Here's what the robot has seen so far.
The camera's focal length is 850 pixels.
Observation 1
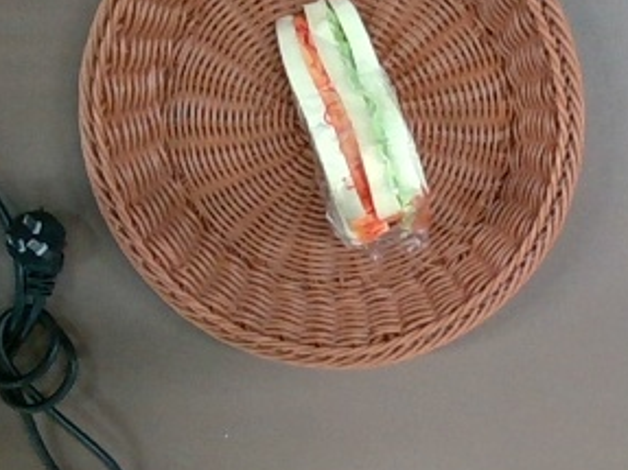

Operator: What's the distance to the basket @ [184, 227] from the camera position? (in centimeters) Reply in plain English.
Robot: I'd estimate 55.7 centimetres.
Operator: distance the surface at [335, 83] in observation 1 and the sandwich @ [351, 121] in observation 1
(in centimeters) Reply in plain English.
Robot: The distance is about 2.7 centimetres.
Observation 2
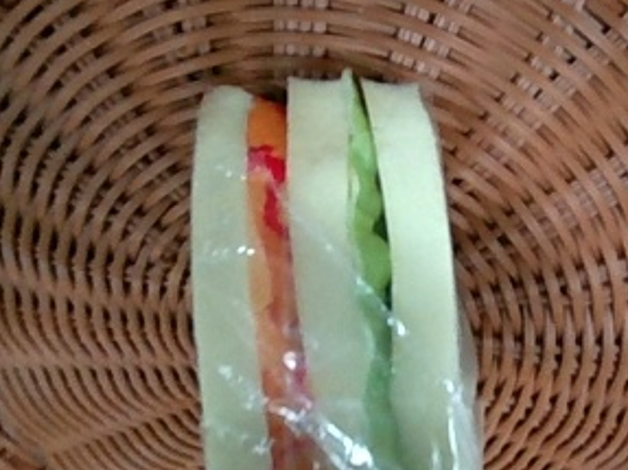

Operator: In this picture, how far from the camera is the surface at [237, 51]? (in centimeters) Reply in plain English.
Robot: The depth is 19.0 centimetres.
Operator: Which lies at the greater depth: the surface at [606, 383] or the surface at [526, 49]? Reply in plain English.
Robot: The surface at [606, 383] is more distant.
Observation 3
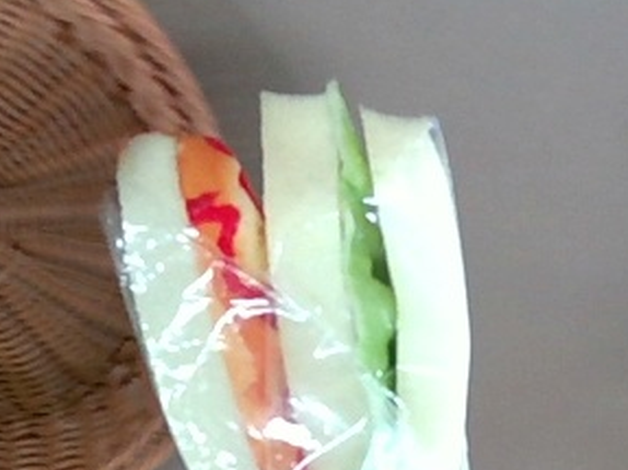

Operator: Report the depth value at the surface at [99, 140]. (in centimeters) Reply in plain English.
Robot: 38.9 centimetres, roughly.
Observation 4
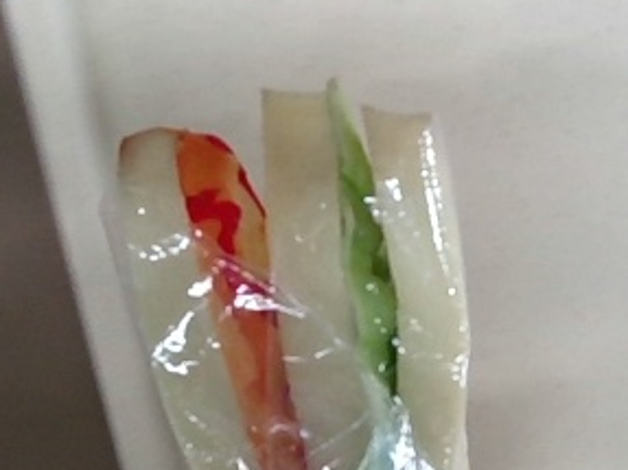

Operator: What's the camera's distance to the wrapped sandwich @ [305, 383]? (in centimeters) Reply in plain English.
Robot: The camera is 13.0 centimetres from the wrapped sandwich @ [305, 383].
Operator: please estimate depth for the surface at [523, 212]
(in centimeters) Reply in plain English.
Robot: About 20.3 centimetres.
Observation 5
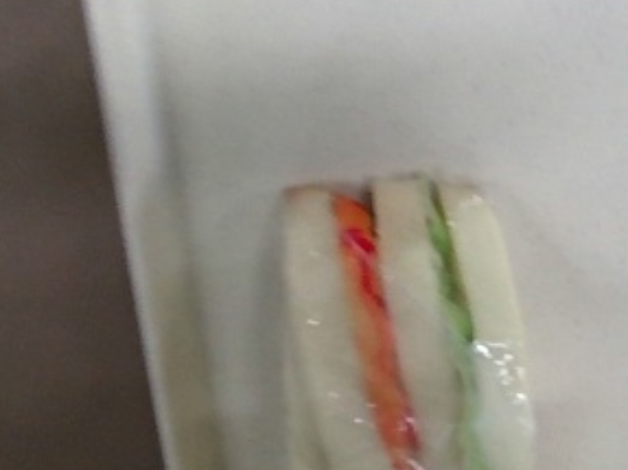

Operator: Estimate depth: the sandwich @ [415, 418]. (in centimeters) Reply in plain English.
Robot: 17.7 centimetres, roughly.
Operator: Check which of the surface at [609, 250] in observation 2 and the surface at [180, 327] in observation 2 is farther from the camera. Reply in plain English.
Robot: The surface at [180, 327] in observation 2 is the farther one.
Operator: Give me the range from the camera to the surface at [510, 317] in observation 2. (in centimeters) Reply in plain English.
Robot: Roughly 20.4 centimetres from the viewpoint.
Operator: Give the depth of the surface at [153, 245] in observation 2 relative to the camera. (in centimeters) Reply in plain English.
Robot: It's about 21.7 centimetres away.
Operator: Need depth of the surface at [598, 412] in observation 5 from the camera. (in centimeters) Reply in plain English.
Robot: I'd estimate 21.8 centimetres.
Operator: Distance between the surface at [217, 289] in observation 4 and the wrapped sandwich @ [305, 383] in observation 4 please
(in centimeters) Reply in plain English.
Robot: My estimate is 2.0 centimetres.
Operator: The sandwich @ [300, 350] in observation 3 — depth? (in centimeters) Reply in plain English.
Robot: The depth is 13.2 centimetres.
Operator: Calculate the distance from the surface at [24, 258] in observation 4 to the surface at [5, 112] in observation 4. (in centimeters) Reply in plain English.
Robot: Looks like 3.7 centimetres.
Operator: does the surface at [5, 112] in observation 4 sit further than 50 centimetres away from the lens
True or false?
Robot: false
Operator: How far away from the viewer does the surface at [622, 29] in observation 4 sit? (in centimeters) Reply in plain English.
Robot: It's about 18.6 centimetres away.
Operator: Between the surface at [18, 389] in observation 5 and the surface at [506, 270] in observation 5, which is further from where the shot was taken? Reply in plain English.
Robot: Looks like the surface at [18, 389] in observation 5.
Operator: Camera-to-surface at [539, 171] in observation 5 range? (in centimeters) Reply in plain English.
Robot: Maybe 20.1 centimetres.
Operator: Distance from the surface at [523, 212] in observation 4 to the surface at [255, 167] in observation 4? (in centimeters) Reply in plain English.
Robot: Looks like 6.5 centimetres.
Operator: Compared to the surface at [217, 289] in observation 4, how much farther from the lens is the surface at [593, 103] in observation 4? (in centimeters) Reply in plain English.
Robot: It's 5.7 centimetres deeper.
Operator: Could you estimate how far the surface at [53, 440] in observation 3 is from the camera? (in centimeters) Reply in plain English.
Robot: Roughly 42.5 centimetres from the viewpoint.
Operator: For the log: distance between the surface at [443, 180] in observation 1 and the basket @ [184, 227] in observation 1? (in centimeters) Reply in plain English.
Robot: It comes to 16.7 centimetres.
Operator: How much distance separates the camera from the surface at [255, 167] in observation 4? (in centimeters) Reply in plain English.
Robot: The surface at [255, 167] in observation 4 sits about 20.1 centimetres away.
